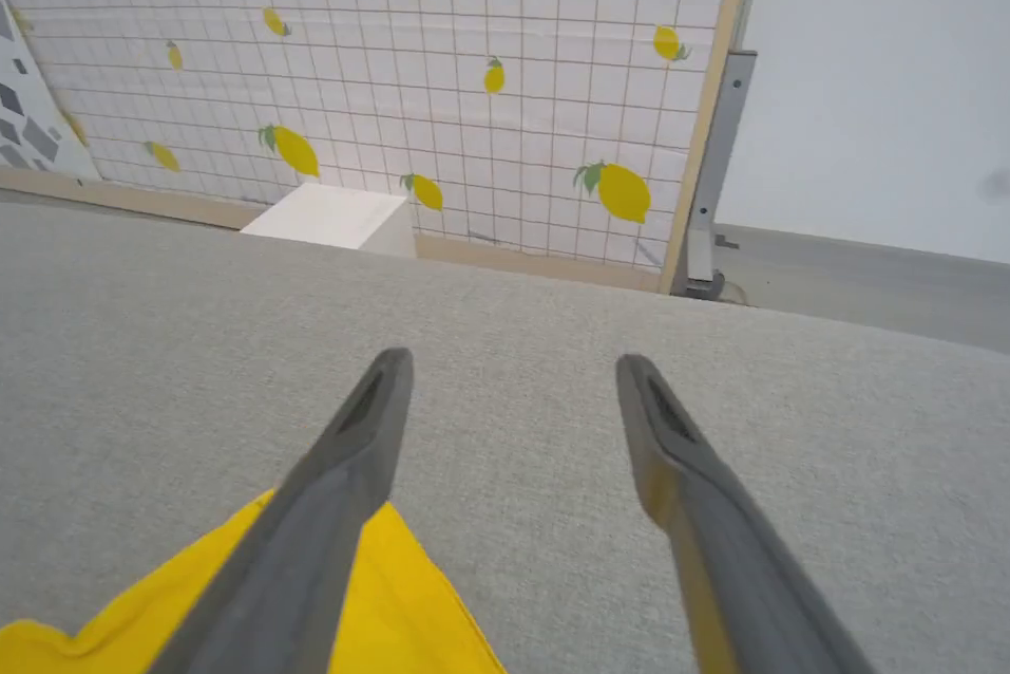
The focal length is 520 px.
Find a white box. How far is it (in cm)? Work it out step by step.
Location: (349, 219)
Endpoints: (270, 207), (411, 227)
Size in the image = sqrt((411 - 270)**2 + (227 - 207)**2) = 142 px
Real size ~ 24.5 cm
Distance = focal length * real size / size in the image = 520 * 24.5 / 142 = 89.7 cm
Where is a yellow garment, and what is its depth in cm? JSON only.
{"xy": [411, 647], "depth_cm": 18.4}
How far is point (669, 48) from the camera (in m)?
0.640
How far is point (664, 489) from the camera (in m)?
0.082
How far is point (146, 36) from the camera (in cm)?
87.6
